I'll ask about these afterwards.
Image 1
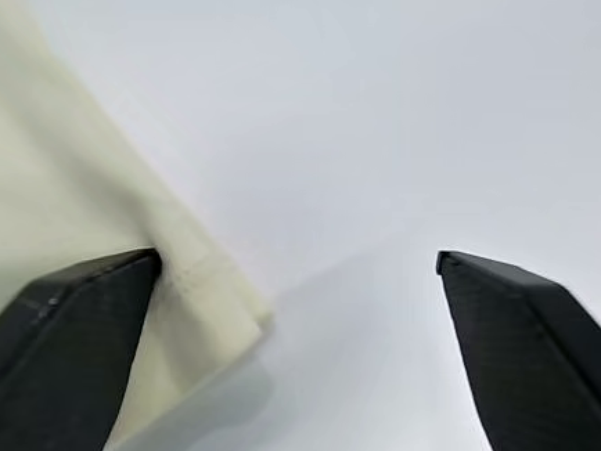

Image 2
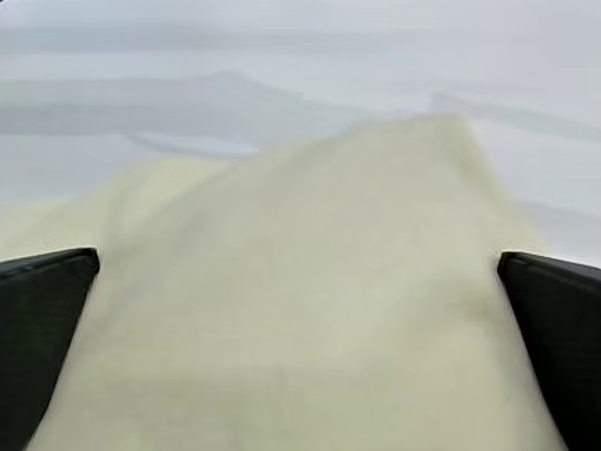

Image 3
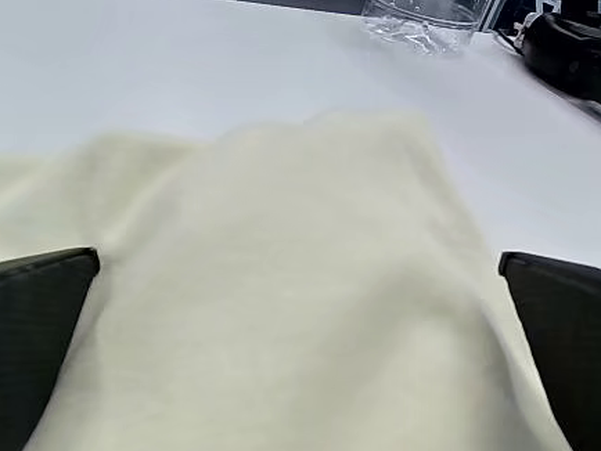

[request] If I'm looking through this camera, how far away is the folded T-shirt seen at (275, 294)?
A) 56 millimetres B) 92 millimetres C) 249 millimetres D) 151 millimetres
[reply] B
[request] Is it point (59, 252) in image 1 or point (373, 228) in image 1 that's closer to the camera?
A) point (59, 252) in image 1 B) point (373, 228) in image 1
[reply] A
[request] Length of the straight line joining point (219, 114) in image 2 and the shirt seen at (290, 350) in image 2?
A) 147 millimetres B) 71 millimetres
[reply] A
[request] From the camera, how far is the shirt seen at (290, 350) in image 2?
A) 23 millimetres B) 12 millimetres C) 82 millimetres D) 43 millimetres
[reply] C
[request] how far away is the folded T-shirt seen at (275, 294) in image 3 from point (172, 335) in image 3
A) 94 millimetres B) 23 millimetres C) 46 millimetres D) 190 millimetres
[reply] B
